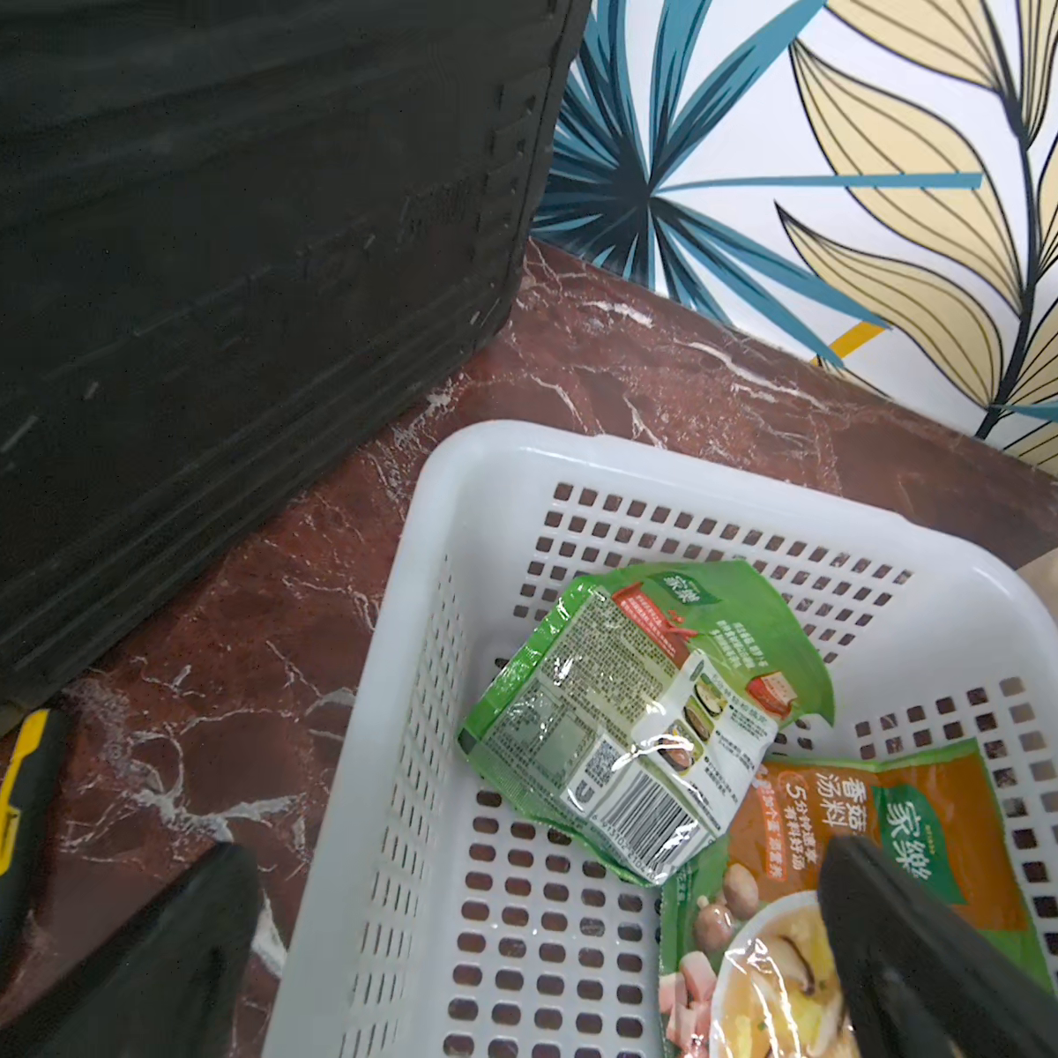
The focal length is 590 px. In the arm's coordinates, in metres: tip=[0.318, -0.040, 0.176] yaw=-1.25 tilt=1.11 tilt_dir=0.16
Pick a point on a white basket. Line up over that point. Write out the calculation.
White basket: pixel (472, 942)
Spot straight below the gripper: (420, 919)
Offset right in the image ≈ 0.024 m
Offset up in the image ≈ -0.005 m
Image right, in the arm's axes = (cos(yaw), sin(yaw)) = (cos(-1.25), sin(-1.25)) = (0.315, -0.949)
Image up, in the arm's axes = (-sin(yaw), cos(yaw)) = (0.949, 0.315)
Move = offset right * image right + offset up * image up = 0.024 * (0.315, -0.949) + (-0.005) * (0.949, 0.315) = (0.003, -0.024) m
New position = tip + move = (0.318, -0.040) + (0.003, -0.024) = (0.321, -0.064) m
Length of the move = sqrt(0.003^2 + (-0.024)^2) = 0.024 m
Lined up before the move (within 0.02 m)? 0.024 >= 0.02, so no
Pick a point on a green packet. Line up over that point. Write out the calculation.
Green packet: pixel (619, 733)
Spot straight below the gripper: (420, 919)
Offset right in the image ≈ 0.074 m
Offset up in the image ≈ 0.062 m
Image right, in the arm's axes = (cos(yaw), sin(yaw)) = (cos(-1.25), sin(-1.25)) = (0.315, -0.949)
Image up, in the arm's axes = (-sin(yaw), cos(yaw)) = (0.949, 0.315)
Move = offset right * image right + offset up * image up = 0.074 * (0.315, -0.949) + 0.062 * (0.949, 0.315) = (0.082, -0.051) m
New position = tip + move = (0.318, -0.040) + (0.082, -0.051) = (0.400, -0.091) m
Length of the move = sqrt(0.082^2 + (-0.051)^2) = 0.097 m
Lined up before the move (within 0.02 m)? 0.097 >= 0.02, so no
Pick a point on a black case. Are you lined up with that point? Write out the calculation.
Black case: pixel (95, 255)
Spot straight below the gripper: (420, 919)
Offset right in the image ≈ -0.109 m
Offset up in the image ≈ 0.119 m
Image right, in the arm's axes = (cos(yaw), sin(yaw)) = (cos(-1.25), sin(-1.25)) = (0.315, -0.949)
Image up, in the arm's axes = (-sin(yaw), cos(yaw)) = (0.949, 0.315)
Move = offset right * image right + offset up * image up = -0.109 * (0.315, -0.949) + 0.119 * (0.949, 0.315) = (0.079, 0.141) m
New position = tip + move = (0.318, -0.040) + (0.079, 0.141) = (0.397, 0.101) m
Length of the move = sqrt(0.079^2 + 0.141^2) = 0.162 m
Lined up (within 0.02 m)? 0.162 >= 0.02, so no
